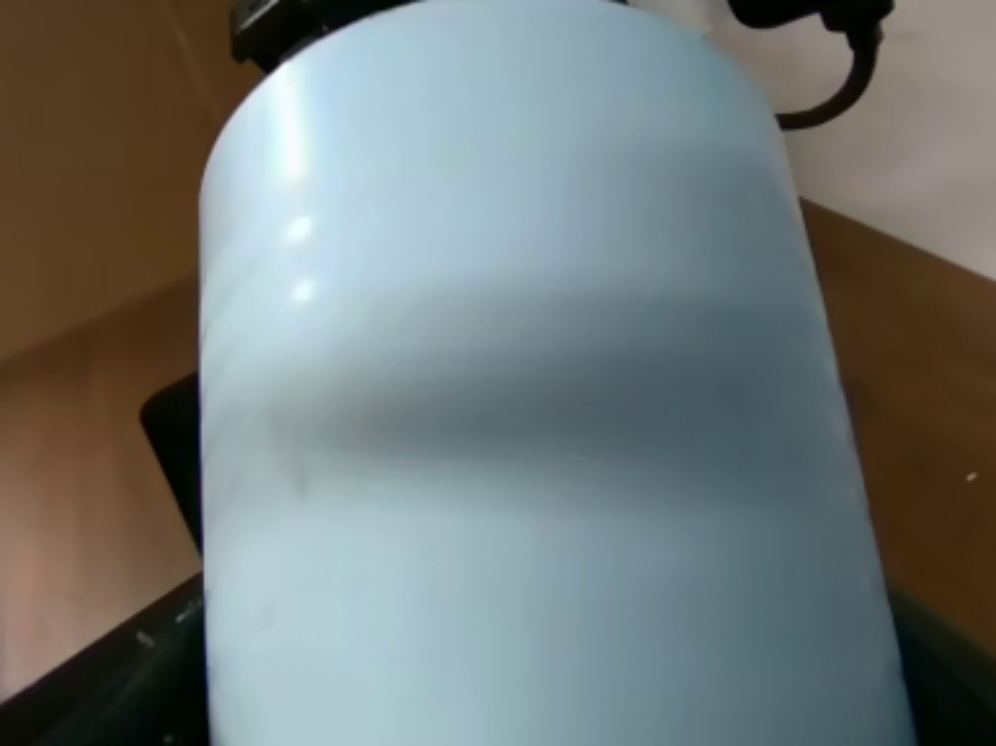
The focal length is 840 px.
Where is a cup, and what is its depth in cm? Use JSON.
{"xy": [535, 414], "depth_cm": 6.9}
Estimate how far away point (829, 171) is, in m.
0.715
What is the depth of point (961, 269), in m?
0.631
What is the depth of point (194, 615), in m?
0.080
